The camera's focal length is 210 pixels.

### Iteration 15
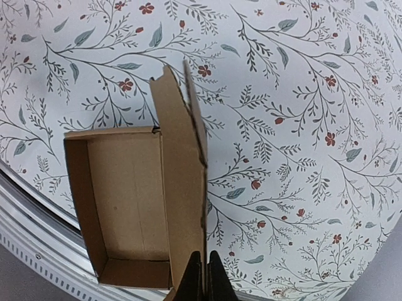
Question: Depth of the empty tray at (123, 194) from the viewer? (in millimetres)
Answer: Roughly 237 millimeters

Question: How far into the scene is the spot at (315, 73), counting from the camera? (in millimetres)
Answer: Roughly 230 millimeters


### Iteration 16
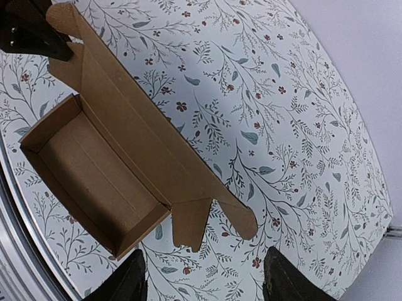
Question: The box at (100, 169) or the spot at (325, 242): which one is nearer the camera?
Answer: The box at (100, 169)

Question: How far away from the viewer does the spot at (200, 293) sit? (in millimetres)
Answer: Roughly 277 millimeters

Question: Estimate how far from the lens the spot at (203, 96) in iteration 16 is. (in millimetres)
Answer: Roughly 334 millimeters

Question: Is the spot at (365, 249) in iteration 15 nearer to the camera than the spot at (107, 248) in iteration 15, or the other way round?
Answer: The spot at (107, 248) in iteration 15

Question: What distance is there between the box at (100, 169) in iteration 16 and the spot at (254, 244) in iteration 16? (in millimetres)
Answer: Roughly 259 millimeters

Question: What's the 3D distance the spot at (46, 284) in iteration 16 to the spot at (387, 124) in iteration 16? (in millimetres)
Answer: Roughly 770 millimeters

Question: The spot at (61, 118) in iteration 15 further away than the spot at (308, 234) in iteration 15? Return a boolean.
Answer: False

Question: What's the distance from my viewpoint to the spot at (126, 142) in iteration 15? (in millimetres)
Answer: Roughly 227 millimeters

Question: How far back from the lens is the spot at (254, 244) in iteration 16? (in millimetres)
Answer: Roughly 315 millimeters

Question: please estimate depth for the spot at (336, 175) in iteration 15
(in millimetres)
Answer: Roughly 252 millimeters

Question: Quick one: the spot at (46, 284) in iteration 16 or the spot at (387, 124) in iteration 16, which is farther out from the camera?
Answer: The spot at (387, 124) in iteration 16

